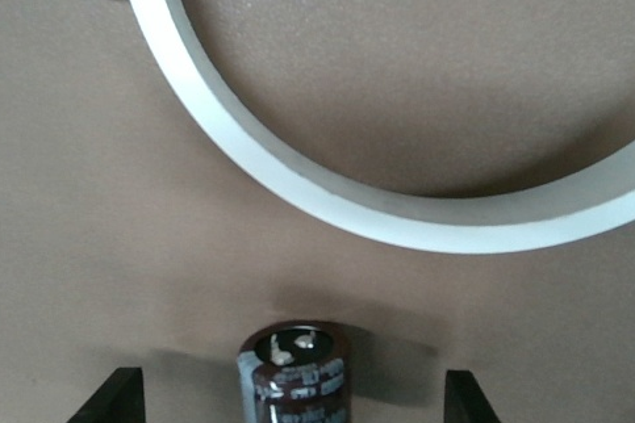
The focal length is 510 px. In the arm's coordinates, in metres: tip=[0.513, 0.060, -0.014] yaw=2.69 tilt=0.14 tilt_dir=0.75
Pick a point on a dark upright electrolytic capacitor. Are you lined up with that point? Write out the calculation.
Dark upright electrolytic capacitor: at (296, 410)
Going straight down, the gripper lands at: (294, 397)
Gap right in the picture ≈ 0.005 m
Gap up in the picture ≈ 0.017 m, after correcting for the viewing angle (in raw pixels, the point is below the landing spot)
Picture right, in the arm's axes = (cos(yaw), sin(yaw)) = (cos(2.69), sin(2.69)) = (-0.900, 0.436)
Picture up, in the arm's axes = (-sin(yaw), cos(yaw)) = (-0.436, -0.900)
Move = gap right × picture right + gap up × picture up = 0.005 × (-0.900, 0.436) + 0.017 × (-0.436, -0.900) = (-0.012, -0.013) m
Goal = tip + move = (0.513, 0.060) + (-0.012, -0.013) = (0.501, 0.047) m
Distance to move = √((-0.012)² + (-0.013)²) = 0.018 m
Lined up (within 0.02 m)? 0.018 < 0.02, so yes
